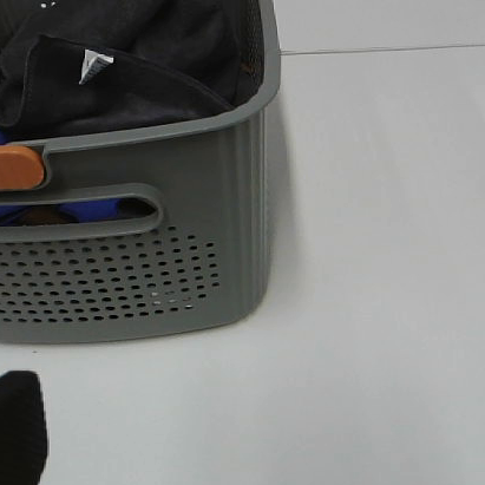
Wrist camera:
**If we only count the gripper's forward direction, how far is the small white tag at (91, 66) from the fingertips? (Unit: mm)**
Still 370 mm.

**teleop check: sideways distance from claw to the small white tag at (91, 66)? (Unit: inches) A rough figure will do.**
Should be 5 in left.

